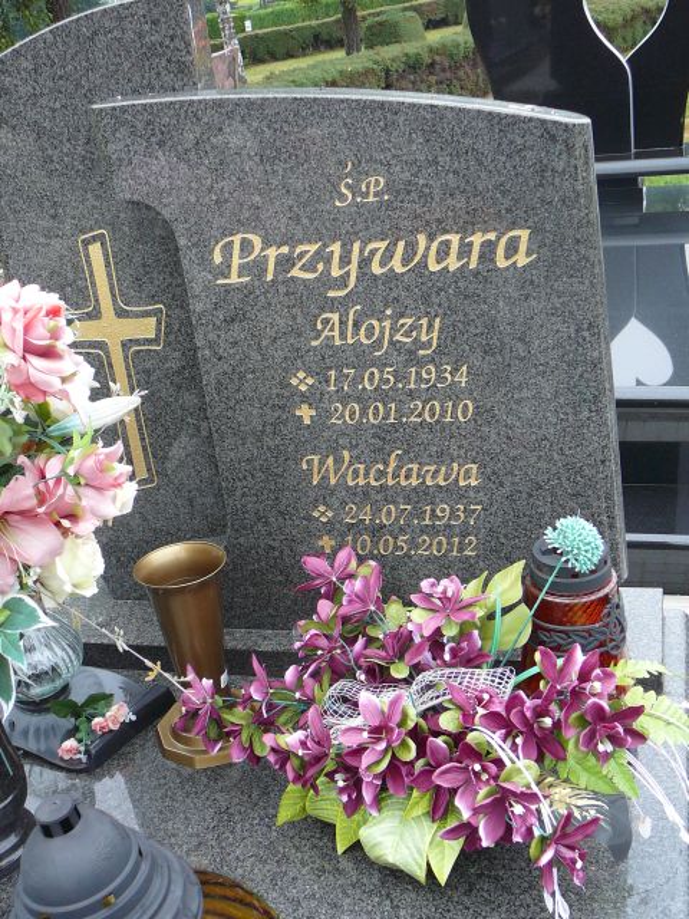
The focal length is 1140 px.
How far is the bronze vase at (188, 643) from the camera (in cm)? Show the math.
Opposite edges: (182, 541), (186, 766)
Physical span ≈ 32.1 cm
Span in pixels = √((186 − 182)² + (766 − 541)²) = 225 px
Distance from the camera = focal length × physical span / span in pixels = 1140 × 32.1 / 225 = 162.6 cm
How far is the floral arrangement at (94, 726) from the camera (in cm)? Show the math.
Opposite edges: (55, 715), (136, 715)
Physical span ≈ 11.5 cm
Span in pixels = 136 − 55 = 81 px
Distance from the camera = focal length × physical span / span in pixels = 1140 × 11.5 / 81 = 161.9 cm
